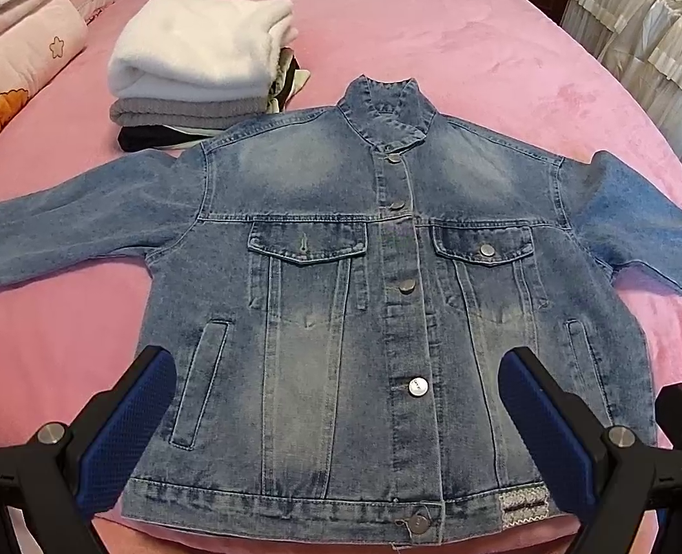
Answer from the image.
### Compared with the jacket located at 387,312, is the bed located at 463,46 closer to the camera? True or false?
false

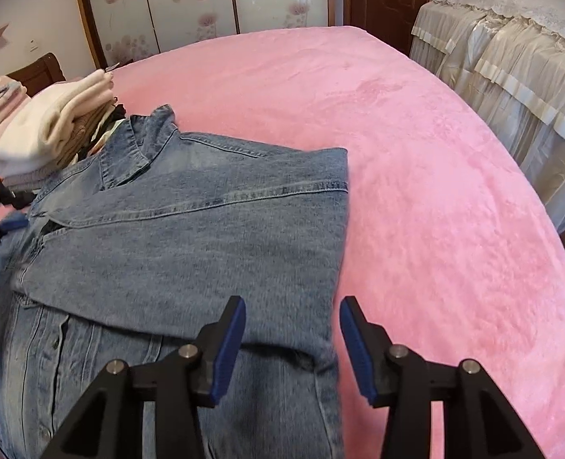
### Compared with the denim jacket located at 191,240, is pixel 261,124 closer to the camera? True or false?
false

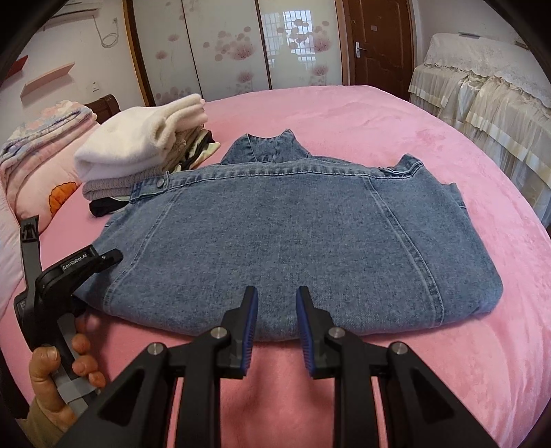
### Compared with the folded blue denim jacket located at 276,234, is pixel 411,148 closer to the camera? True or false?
false

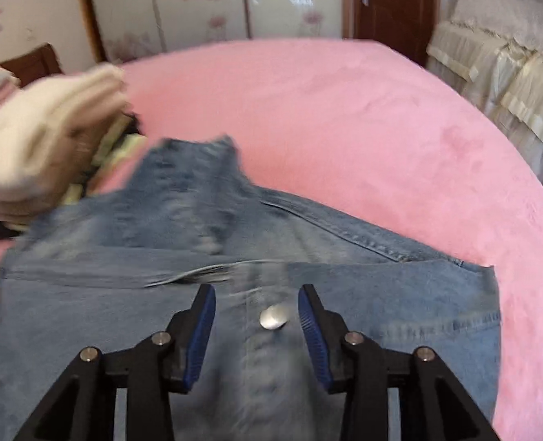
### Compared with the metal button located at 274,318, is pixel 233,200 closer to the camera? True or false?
false

